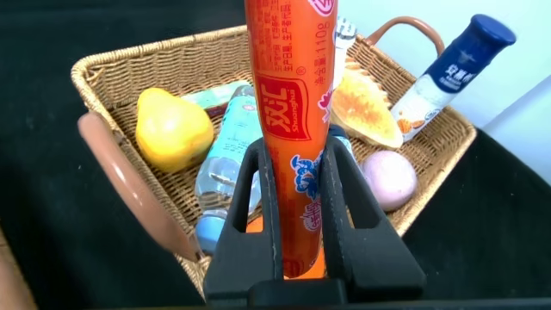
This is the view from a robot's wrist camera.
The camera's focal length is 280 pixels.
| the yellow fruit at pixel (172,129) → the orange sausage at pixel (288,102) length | 6.4 inches. |
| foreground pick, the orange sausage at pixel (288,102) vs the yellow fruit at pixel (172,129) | The orange sausage. |
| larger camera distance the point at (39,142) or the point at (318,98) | The point at (39,142). |
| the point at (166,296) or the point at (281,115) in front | The point at (281,115). |
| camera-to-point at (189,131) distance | 9.2 inches. |
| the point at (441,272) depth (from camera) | 12.0 inches. |
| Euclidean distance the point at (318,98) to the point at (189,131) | 6.5 inches. |
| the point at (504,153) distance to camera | 18.9 inches. |
